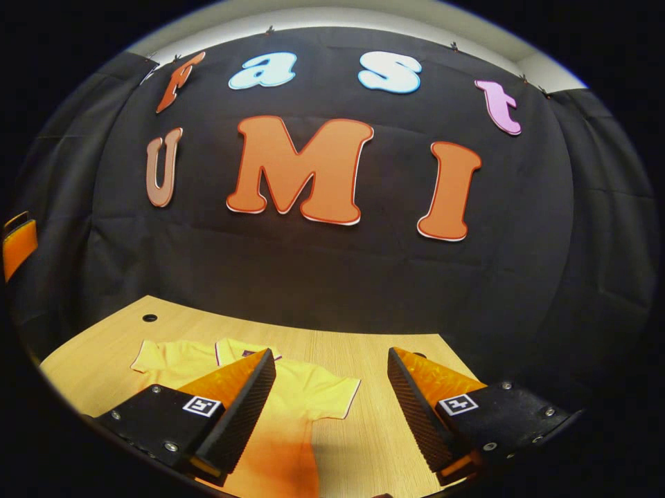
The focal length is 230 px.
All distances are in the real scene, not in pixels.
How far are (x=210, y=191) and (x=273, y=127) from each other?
0.870ft

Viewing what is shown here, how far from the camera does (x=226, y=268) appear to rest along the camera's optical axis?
0.608 meters

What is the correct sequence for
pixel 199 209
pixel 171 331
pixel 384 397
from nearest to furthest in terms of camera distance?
1. pixel 384 397
2. pixel 171 331
3. pixel 199 209

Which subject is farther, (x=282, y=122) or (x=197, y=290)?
(x=197, y=290)

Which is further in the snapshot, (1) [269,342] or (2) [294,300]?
(2) [294,300]

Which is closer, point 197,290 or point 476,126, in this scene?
point 476,126

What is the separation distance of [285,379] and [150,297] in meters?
0.626

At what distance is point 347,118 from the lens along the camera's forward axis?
0.491 meters

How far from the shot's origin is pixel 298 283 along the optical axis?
612mm

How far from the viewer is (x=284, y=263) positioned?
1.964 ft

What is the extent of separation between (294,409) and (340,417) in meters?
0.085

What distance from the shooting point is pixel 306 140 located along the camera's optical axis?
505mm

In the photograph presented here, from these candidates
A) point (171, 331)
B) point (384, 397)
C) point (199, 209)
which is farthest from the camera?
point (199, 209)

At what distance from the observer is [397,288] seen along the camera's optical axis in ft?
1.992

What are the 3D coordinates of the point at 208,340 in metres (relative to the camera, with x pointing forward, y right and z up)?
(0.470, -0.325, -0.271)

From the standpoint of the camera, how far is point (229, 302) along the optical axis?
0.635 m

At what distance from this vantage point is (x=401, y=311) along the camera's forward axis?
2.062ft

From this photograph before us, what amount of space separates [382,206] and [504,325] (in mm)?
666

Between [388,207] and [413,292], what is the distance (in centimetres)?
28.4

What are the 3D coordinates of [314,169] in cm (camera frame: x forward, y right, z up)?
(52.2, -4.5, 22.5)

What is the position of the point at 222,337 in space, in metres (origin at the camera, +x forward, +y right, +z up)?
(0.503, -0.297, -0.269)

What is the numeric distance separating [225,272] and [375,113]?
67.3 cm

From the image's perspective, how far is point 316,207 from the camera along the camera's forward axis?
0.548 m
